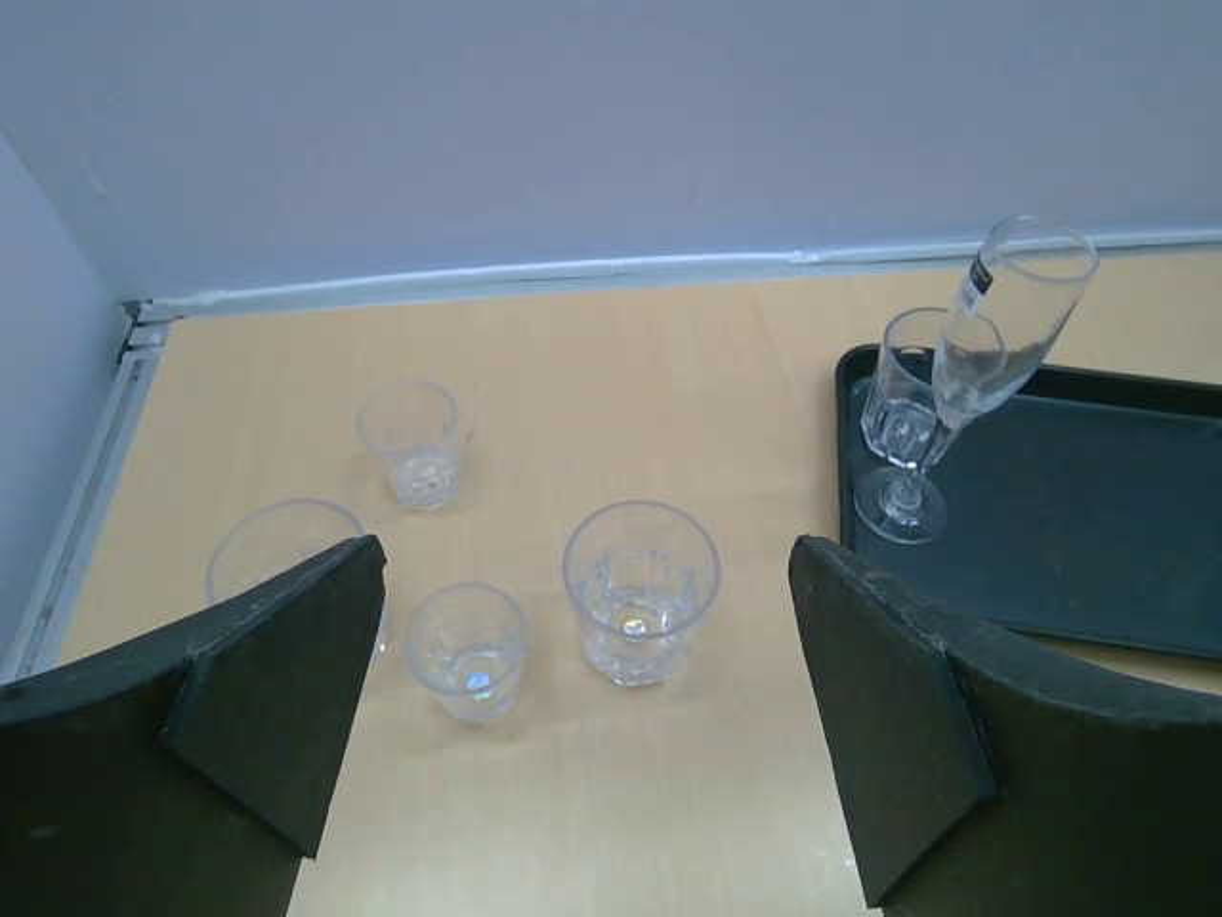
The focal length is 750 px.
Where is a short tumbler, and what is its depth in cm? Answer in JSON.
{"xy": [642, 564], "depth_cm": 45.9}
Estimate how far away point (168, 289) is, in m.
0.664
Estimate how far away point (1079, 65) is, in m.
0.597
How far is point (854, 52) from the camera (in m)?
0.568
